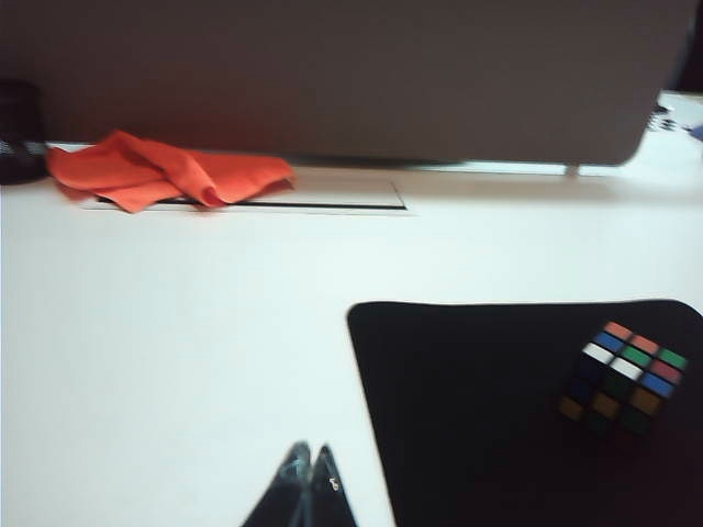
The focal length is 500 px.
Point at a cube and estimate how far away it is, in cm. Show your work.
Position in the image: (626, 378)
Edges: (595, 434), (646, 337)
Span in pixels = sqrt((646 - 595)**2 + (434 - 337)**2) = 110 px
True span ~ 7.9 cm
Distance = focal length * true span / span in pixels = 500 * 7.9 / 110 = 35.9 cm
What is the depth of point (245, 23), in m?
0.612
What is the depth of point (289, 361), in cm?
39.6
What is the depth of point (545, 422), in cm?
36.6
